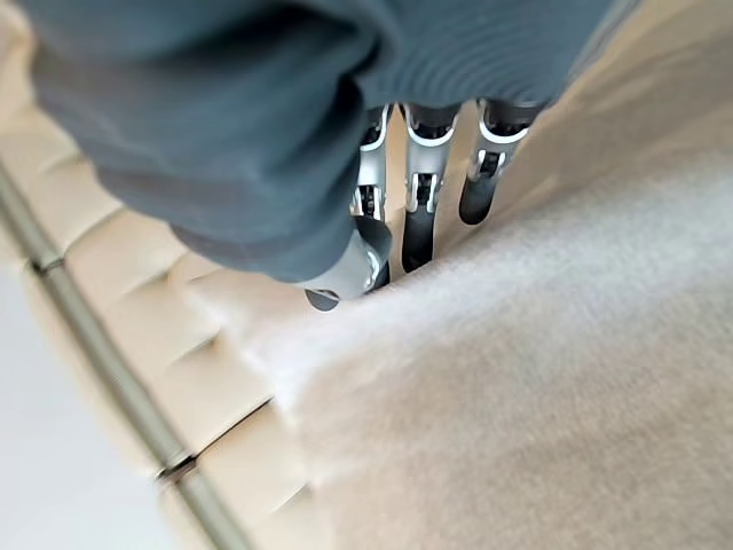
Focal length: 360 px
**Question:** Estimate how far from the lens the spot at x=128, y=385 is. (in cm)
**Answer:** 81.3 cm

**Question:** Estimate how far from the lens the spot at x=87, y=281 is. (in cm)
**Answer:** 83.8 cm

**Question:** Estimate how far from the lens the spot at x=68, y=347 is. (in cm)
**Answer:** 80.6 cm

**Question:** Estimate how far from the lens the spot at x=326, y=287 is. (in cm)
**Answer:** 11.3 cm

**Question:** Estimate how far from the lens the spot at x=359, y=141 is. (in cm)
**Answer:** 6.1 cm

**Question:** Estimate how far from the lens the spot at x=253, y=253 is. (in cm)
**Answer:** 6.6 cm

